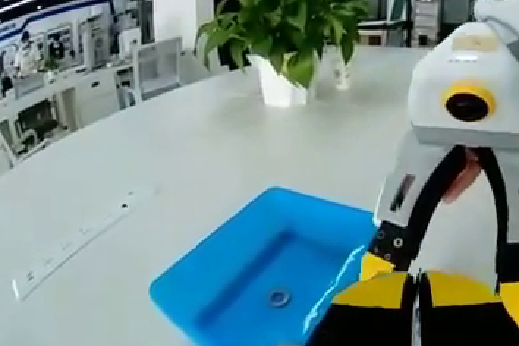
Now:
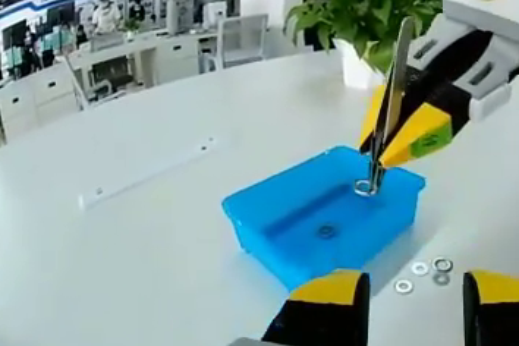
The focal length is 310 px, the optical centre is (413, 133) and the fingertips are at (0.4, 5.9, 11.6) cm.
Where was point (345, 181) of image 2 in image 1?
[285, 227]
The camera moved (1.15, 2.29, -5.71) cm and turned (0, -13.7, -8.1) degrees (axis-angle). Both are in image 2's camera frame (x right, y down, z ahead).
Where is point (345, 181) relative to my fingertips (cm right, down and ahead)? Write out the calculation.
Match in image 1: (285, 227)
Lens distortion: too large to triangulate
Depth by eye ≈ 36.7 cm
Right of the camera ≈ -8.3 cm
Down from the camera ≈ 5.8 cm
Offset = (right, down, depth) − fingertips = (-8.3, 5.8, 36.7) − (0.4, 5.9, 11.6) = (-8.7, -0.1, 25.1) cm
Is that point where the fingertips would close? no
